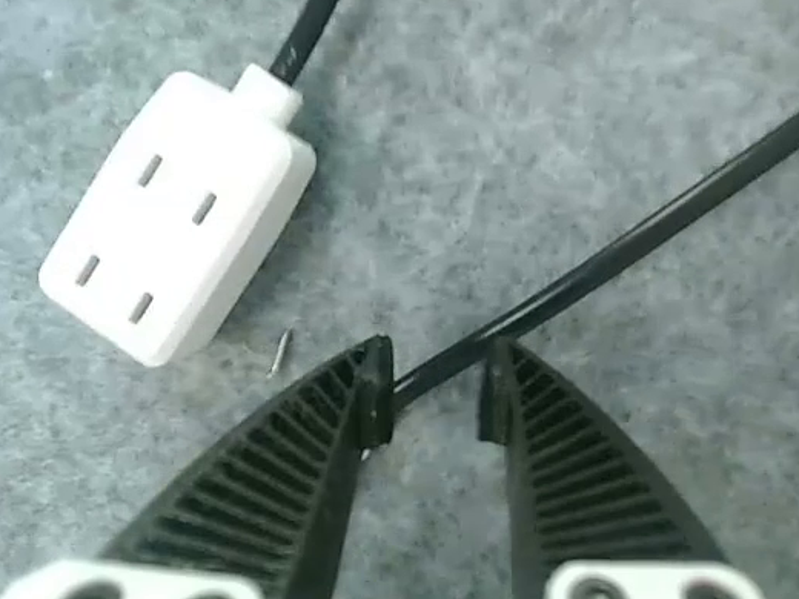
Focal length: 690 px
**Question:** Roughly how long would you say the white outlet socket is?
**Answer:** 5.6 centimetres

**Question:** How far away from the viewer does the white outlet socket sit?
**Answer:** 12.3 centimetres

